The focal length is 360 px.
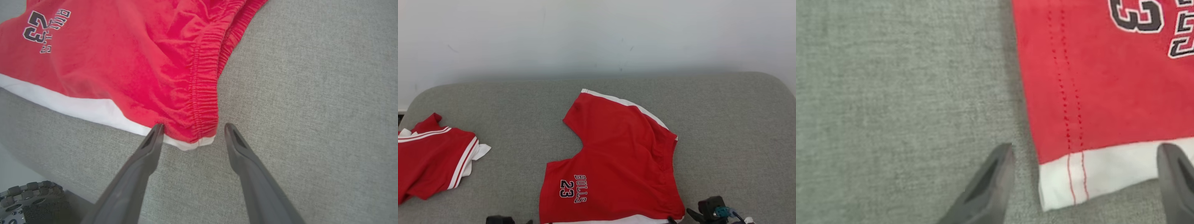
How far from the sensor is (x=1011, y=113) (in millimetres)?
131

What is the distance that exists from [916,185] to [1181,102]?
104 mm

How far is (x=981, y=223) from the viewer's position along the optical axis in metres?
0.083

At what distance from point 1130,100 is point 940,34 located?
0.241 feet

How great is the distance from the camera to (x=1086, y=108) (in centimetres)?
12.5

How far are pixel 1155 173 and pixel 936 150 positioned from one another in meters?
0.079

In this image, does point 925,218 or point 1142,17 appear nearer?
point 925,218

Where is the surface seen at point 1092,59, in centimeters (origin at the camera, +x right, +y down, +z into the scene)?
(3.5, -1.9, 13.1)

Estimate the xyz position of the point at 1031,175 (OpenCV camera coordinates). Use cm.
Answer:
(1.2, 2.2, 12.6)

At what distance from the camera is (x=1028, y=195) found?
12.5 cm

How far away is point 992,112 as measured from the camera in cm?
13.0

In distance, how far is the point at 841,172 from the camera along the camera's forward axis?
12.0 cm

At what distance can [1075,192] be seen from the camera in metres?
0.122

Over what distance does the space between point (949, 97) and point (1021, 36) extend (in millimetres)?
32

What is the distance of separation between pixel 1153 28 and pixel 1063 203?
8.5 cm

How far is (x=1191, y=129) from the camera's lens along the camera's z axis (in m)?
0.135

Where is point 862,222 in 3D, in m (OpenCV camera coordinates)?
(-0.038, 0.033, 0.117)

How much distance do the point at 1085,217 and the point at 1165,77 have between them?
0.215ft

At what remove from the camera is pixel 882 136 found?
124 mm

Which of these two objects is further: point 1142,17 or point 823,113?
point 1142,17

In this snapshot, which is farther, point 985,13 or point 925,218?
point 985,13
